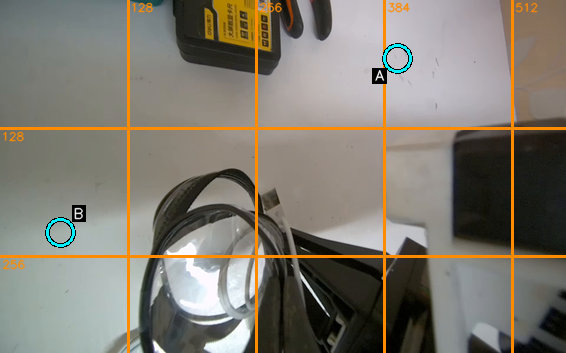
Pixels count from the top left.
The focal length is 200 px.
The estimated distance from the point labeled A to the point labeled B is 0.392 m.
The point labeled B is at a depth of 0.140 m.
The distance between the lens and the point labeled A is 0.273 m.
